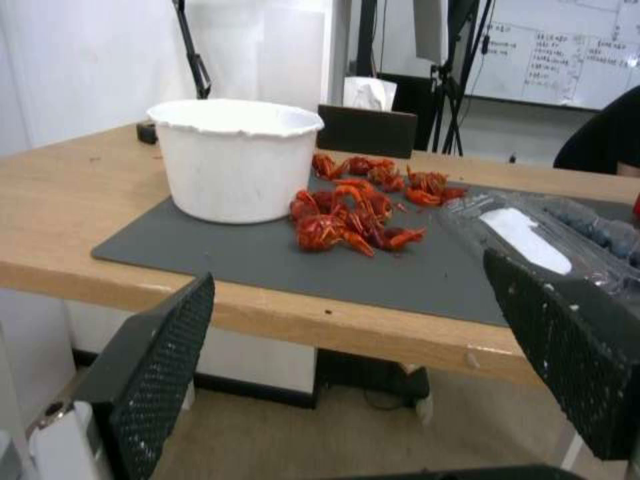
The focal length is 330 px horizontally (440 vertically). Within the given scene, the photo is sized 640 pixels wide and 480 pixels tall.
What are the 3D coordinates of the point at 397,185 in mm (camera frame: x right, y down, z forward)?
(130, -71, 547)

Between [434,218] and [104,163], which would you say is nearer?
[434,218]

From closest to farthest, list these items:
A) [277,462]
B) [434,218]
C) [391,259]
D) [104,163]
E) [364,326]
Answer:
[364,326], [391,259], [434,218], [104,163], [277,462]

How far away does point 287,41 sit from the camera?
80.6cm

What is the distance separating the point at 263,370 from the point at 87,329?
28.05 inches

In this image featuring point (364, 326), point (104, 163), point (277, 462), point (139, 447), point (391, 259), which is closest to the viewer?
point (139, 447)

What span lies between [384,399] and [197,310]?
1.268 m

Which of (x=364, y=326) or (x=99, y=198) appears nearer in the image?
(x=364, y=326)

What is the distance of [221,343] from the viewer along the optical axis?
1.171 metres

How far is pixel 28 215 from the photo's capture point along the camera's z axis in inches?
16.58

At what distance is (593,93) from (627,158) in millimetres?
1032

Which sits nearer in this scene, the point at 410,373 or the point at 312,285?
the point at 312,285

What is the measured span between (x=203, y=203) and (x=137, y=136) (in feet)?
1.586

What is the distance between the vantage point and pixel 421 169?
2.318 feet

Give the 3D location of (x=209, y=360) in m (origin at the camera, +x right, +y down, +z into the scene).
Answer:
(-0.415, 0.333, 1.204)

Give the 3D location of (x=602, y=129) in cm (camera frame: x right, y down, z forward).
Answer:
(141.5, -42.1, 160.3)

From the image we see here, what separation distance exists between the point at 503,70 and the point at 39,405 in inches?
117.81

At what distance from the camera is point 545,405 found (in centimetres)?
128.9

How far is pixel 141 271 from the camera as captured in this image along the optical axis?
33.1 cm

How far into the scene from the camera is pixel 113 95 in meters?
0.939

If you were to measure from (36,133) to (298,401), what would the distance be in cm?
109.1

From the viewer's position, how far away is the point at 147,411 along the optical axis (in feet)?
0.248

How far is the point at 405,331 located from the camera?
0.902ft
